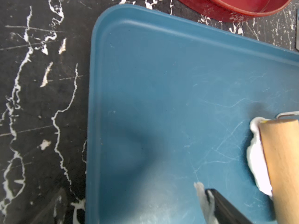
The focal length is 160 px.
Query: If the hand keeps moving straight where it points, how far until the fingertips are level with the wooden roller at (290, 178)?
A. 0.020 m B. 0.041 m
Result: B
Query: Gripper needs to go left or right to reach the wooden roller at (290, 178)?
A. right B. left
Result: A
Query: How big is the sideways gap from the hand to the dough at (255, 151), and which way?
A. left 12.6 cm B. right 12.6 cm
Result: B
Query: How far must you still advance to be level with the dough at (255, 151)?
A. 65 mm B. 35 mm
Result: A
